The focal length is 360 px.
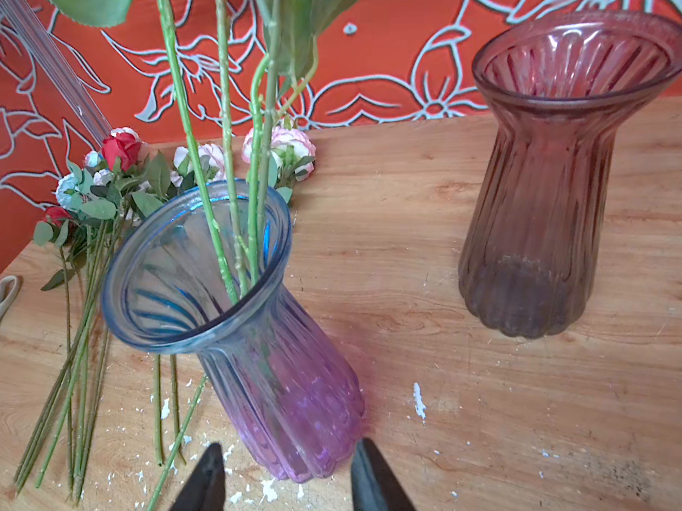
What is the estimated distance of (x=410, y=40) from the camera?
0.56 m

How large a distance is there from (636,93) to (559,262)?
123mm

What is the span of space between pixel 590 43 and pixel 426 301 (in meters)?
0.23

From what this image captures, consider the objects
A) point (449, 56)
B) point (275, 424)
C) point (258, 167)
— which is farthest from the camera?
point (449, 56)

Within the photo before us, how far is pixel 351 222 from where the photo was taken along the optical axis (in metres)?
0.49

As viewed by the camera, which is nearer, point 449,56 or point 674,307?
point 674,307

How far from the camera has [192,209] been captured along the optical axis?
0.21m

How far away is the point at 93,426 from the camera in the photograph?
367 mm

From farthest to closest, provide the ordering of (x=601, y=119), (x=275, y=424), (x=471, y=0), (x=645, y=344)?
1. (x=471, y=0)
2. (x=645, y=344)
3. (x=275, y=424)
4. (x=601, y=119)

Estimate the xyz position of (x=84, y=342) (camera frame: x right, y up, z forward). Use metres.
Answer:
(-0.334, -0.106, 0.432)

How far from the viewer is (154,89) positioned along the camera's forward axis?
0.70 metres

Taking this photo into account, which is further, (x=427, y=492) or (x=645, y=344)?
(x=645, y=344)

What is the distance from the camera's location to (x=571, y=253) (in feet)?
0.92

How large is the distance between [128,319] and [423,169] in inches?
17.50

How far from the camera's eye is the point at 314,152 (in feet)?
2.01

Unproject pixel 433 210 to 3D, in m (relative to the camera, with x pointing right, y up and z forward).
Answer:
(0.110, 0.053, 0.470)

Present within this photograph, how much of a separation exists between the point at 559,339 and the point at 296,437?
242mm

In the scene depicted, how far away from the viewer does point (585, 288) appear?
12.28 inches

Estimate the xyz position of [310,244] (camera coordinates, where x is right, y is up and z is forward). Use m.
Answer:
(-0.044, 0.014, 0.477)

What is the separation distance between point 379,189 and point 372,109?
0.19m

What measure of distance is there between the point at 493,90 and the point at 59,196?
73.0cm

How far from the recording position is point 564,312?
0.31 metres
